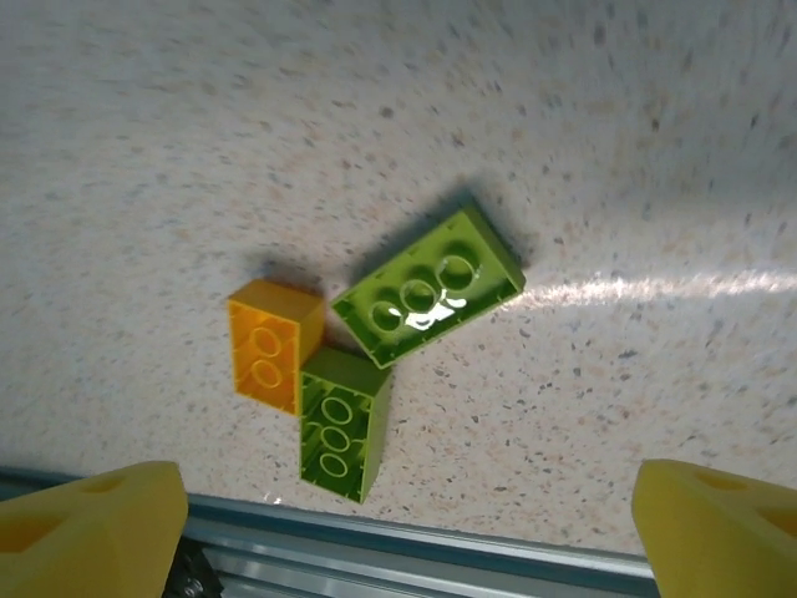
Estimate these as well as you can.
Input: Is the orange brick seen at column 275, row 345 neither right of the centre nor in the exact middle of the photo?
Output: yes
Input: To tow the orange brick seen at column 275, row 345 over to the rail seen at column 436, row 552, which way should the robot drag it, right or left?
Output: right
